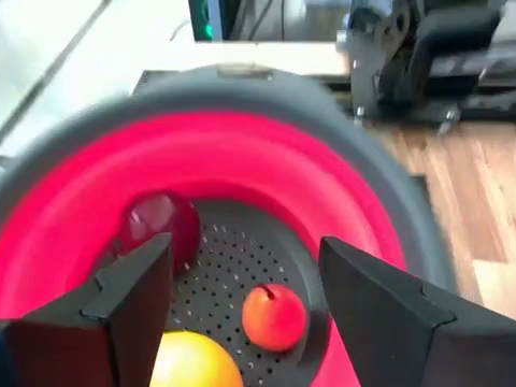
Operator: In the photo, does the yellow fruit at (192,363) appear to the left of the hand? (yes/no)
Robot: yes
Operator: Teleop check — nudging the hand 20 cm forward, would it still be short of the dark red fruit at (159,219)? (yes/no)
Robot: no
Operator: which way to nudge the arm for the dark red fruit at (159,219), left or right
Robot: left
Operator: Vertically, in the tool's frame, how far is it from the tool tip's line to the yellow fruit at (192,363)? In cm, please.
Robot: 6 cm down
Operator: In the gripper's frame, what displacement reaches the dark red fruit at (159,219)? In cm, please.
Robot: 4 cm left, 2 cm down, 8 cm forward
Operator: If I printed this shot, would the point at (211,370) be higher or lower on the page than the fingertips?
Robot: lower
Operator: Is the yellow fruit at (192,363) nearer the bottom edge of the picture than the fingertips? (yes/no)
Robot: yes
